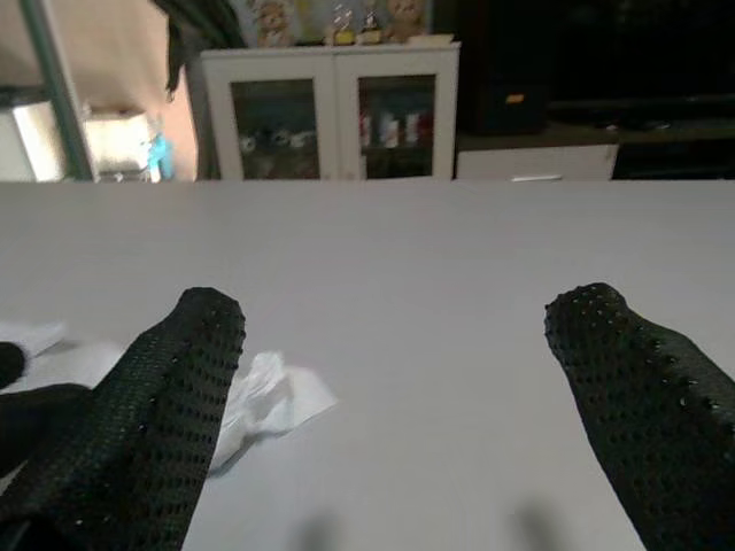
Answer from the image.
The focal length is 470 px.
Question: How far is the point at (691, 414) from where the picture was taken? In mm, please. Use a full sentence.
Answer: The point at (691, 414) appears at a camera distance of 63 mm.

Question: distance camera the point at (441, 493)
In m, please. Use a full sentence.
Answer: The depth of the point at (441, 493) is 0.184 m.

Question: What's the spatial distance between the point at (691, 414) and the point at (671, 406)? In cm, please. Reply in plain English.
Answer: Straight-line distance, the point at (691, 414) to the point at (671, 406): 0.4 cm.

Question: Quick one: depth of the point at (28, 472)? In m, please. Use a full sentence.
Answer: The camera sees the point at (28, 472) at a depth of 0.054 m.

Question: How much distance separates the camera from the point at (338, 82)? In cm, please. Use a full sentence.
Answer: From the viewpoint of this photo, the point at (338, 82) is 114.2 cm away.

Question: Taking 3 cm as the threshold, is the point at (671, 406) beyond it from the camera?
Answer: Yep

